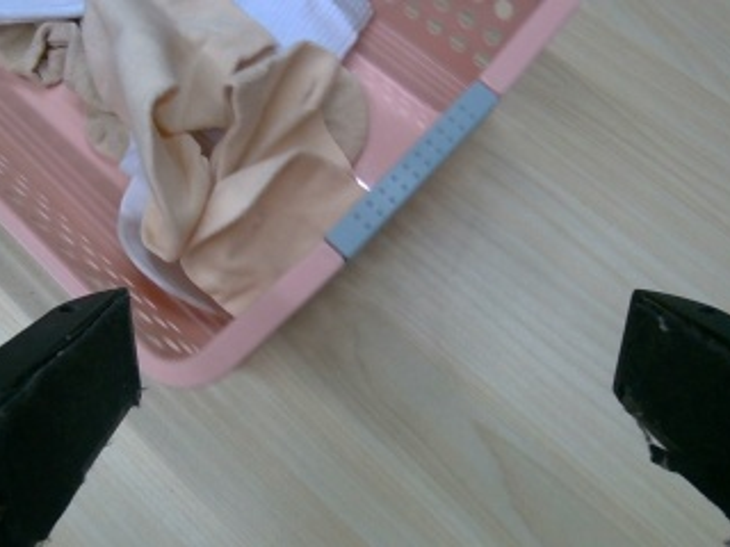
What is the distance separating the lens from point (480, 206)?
9.94 inches

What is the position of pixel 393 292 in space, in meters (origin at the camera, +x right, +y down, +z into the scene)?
(0.013, 0.009, 0.237)

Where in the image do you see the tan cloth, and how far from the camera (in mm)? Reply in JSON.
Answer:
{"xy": [226, 149], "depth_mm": 212}

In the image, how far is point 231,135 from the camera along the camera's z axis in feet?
0.692

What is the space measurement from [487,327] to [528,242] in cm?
4.8

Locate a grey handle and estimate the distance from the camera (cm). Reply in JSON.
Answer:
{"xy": [409, 172], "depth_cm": 16.2}

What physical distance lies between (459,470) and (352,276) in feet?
0.323

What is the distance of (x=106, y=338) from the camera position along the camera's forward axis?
74 millimetres

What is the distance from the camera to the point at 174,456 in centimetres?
21.1

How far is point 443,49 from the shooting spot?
256mm

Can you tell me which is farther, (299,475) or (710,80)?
(710,80)

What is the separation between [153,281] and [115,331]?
140 millimetres

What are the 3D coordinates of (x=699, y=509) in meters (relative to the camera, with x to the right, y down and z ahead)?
(0.142, 0.101, 0.220)

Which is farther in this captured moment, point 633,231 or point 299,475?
point 633,231

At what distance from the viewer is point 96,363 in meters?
0.072

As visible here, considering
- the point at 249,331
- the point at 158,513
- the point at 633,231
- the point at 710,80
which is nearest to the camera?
the point at 249,331

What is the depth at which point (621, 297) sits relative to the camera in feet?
0.801

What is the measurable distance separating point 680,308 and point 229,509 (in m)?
0.192

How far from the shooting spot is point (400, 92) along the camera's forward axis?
0.263 meters
